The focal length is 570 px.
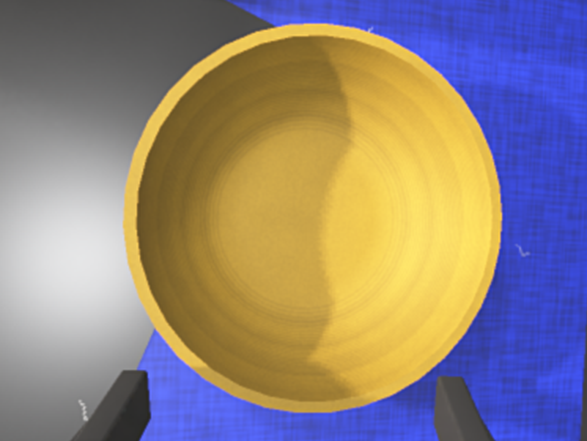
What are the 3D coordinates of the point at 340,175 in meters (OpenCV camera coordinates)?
(0.015, -0.014, 0.172)

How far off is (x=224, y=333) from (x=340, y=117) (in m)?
0.07

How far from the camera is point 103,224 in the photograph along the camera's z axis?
0.16 meters

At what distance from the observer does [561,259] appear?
0.19 metres

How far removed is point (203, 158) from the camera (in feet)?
0.52

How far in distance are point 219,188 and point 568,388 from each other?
13.9 centimetres

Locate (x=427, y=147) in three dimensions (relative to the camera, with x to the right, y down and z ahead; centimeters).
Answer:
(4.0, -2.2, 16.6)

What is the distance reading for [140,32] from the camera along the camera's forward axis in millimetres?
165

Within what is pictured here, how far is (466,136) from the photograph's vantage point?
0.514ft

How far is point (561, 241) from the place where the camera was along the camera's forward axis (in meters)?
0.19

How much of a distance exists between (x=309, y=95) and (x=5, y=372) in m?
0.11

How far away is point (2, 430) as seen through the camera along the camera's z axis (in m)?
0.16

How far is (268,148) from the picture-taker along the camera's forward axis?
0.551 ft
